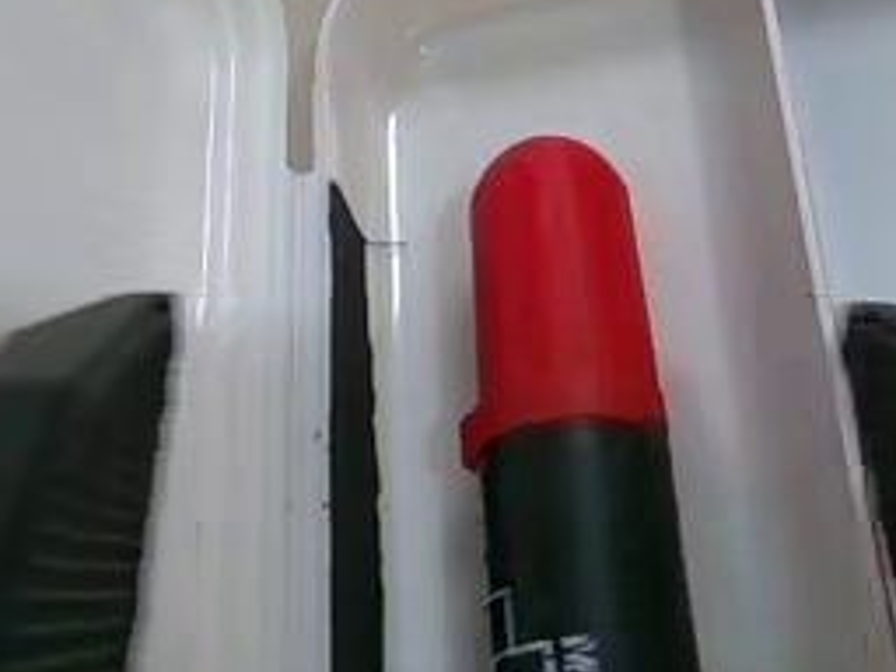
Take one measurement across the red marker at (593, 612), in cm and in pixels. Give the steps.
Actual span ≈ 1.8 cm
Edge pixels: (491, 621), (687, 605)
Apparent span = √((687 - 491)² + (621 - 605)²) = 197 px
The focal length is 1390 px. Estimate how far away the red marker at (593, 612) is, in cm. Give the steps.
Distance from the camera = focal length · actual span / apparent span = 1390 · 1.8 / 197 = 12.7 cm
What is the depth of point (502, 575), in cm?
12.7
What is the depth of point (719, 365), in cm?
14.5
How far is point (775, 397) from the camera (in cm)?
14.1
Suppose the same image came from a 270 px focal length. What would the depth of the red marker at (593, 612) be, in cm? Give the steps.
Distance from the camera = focal length · actual span / apparent span = 270 · 1.8 / 197 = 2.5 cm
